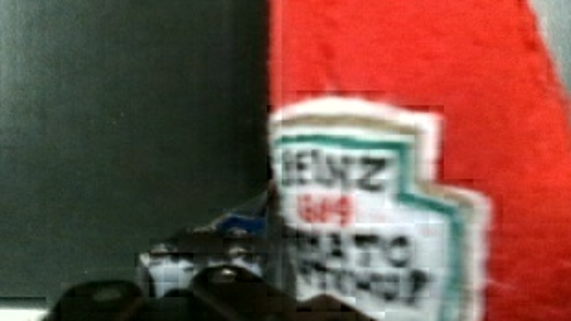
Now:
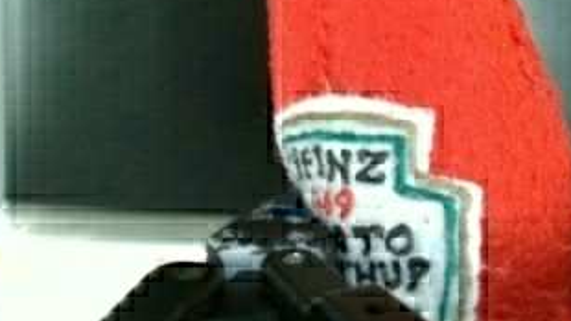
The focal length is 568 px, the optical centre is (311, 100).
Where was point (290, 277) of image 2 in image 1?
on the gripper
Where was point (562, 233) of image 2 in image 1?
moved
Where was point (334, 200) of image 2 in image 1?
moved
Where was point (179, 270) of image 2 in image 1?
on the gripper
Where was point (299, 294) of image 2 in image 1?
on the gripper
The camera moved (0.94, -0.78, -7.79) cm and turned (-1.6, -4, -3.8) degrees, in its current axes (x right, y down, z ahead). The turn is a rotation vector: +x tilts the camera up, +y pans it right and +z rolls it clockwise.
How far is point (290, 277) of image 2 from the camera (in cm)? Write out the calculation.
Match in image 1: it moves with the camera, so can't triangulate
Estimated depth ~ 10.1 cm
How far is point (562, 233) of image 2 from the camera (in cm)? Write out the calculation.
Match in image 1: it moved, so can't triangulate
Estimated depth ~ 13.8 cm
